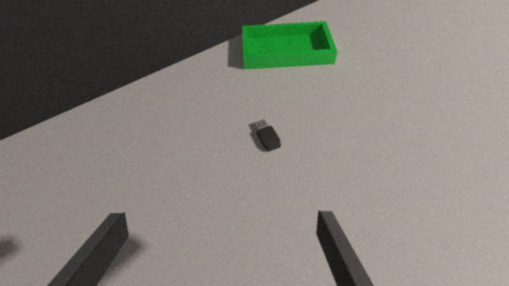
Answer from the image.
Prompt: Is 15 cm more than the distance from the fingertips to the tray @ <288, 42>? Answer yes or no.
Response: No

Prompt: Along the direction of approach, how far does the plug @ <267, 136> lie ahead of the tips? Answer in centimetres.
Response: Around 15.5 cm

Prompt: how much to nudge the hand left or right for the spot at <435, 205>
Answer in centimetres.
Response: 17.2 cm to the right

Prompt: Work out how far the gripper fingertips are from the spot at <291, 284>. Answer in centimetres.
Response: Around 11.4 cm

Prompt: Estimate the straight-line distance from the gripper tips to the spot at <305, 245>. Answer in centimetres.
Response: Around 12.0 cm

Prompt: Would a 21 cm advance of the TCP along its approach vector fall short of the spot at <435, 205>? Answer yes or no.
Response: No

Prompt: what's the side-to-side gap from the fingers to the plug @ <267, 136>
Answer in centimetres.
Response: 3.2 cm to the right

